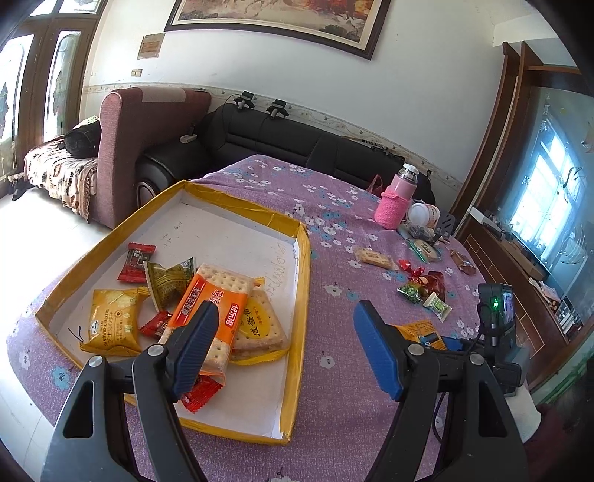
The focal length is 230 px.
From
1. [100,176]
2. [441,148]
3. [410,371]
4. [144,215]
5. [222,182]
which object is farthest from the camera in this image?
[441,148]

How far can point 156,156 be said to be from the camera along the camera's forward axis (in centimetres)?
113.4

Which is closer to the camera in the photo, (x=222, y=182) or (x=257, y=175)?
(x=222, y=182)

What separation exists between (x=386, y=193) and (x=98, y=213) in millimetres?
1622

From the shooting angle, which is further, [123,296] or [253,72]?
[253,72]

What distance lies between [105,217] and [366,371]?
5.257 feet

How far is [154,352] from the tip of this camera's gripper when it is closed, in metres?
0.079

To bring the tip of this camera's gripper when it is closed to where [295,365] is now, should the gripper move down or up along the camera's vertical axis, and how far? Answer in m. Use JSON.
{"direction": "down", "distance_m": 0.072}

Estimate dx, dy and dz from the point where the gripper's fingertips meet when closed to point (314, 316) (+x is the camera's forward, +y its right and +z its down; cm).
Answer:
(14.5, 3.7, 5.7)

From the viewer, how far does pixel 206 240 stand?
0.315 meters

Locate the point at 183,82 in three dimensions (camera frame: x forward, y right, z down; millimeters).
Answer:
(1543, -918, -1452)

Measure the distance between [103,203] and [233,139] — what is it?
1.007 m

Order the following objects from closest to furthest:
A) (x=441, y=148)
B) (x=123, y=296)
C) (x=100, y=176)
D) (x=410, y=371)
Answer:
(x=410, y=371) → (x=123, y=296) → (x=100, y=176) → (x=441, y=148)

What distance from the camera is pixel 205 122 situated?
58.97 inches

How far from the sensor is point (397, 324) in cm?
30.2

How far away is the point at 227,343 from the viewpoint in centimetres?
16.7

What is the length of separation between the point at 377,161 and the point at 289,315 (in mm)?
1579

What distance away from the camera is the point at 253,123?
1456mm

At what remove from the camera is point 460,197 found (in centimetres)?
142.4

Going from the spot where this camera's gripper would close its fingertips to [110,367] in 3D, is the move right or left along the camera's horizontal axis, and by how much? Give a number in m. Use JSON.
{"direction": "left", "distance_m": 0.069}

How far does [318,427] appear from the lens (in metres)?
0.156

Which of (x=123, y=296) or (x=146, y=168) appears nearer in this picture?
(x=123, y=296)

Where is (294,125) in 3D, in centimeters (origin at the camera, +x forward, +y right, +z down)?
(150.6, 6.5, -85.1)

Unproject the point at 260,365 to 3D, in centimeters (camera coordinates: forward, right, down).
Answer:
(19.6, -2.4, 11.7)

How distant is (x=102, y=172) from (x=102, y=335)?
4.475ft

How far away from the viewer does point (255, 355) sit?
195mm

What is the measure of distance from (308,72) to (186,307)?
6.128 feet
